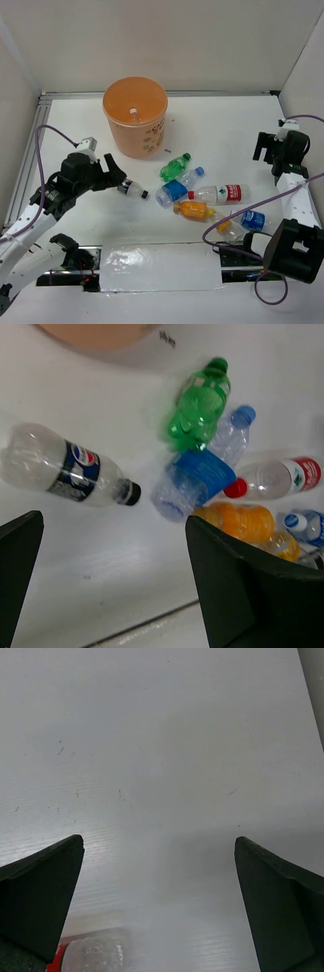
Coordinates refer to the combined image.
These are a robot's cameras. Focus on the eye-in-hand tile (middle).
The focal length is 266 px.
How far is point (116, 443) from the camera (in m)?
0.33
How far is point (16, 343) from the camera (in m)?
0.28
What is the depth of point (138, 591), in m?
0.35
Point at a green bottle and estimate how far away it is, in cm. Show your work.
Pixel: (199, 405)
Opposite edges: (178, 397), (222, 413)
Apparent size = √((222 - 178)² + (413 - 397)²) = 47 px
Actual size ≈ 6.1 cm
Depth = focal length × actual size / apparent size = 266 × 6.1 / 47 = 34.5 cm
